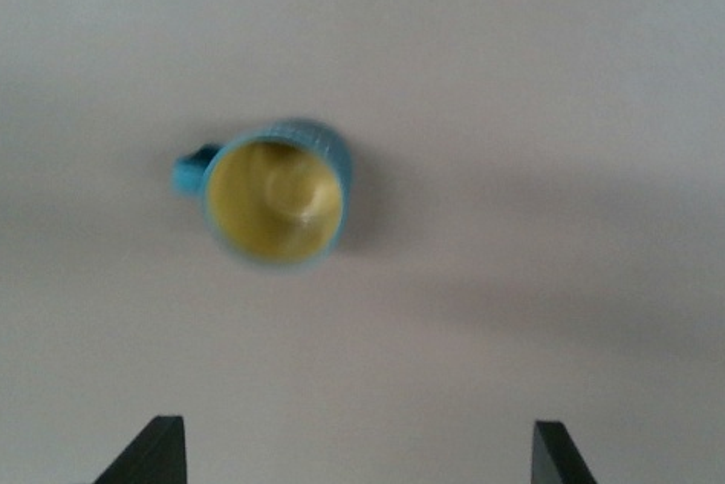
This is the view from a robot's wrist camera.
Along the image's horizontal axis, which side of the jaws does the cup @ 271,187 fall on?

Left

Need to move the gripper away from the teal handle @ 190,167 — which way sideways should it go?

Right

